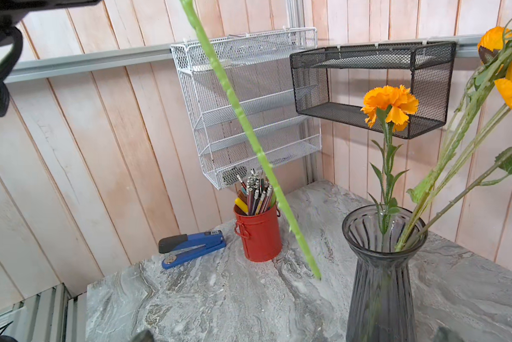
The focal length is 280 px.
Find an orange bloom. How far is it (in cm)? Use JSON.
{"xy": [386, 96], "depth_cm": 36.7}
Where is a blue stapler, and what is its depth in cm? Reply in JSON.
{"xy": [201, 243], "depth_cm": 68.9}
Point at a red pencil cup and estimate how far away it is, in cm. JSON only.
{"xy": [258, 229], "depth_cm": 61.6}
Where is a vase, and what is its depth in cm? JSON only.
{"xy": [381, 326], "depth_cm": 34.7}
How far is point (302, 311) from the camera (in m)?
0.517
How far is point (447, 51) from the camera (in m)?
0.471
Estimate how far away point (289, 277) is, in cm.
59.3
